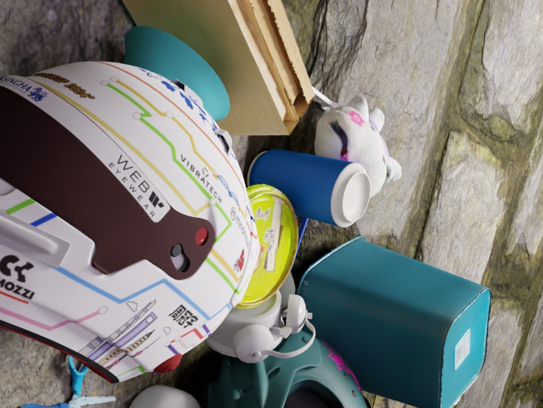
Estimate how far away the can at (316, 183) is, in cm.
76.3
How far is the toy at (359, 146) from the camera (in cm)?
84.9
